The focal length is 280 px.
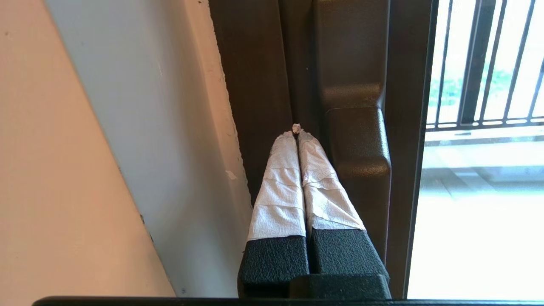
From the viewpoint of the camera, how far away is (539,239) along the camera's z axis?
1.140 m

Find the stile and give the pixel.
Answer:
[255,76]

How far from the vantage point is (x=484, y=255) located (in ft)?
3.705

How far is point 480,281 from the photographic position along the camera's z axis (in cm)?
104.8

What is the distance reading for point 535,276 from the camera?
102.6cm

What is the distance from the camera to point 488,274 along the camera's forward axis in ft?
3.484

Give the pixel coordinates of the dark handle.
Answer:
[358,148]
